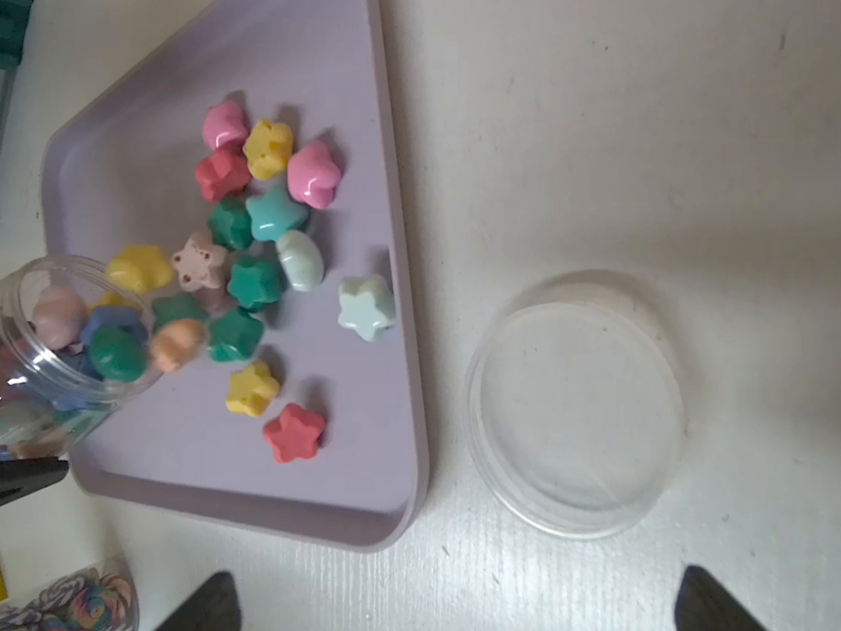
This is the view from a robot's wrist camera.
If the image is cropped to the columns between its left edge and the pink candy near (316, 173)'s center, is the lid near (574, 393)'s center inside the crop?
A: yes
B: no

B

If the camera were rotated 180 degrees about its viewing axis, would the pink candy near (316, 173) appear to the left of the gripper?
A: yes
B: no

B

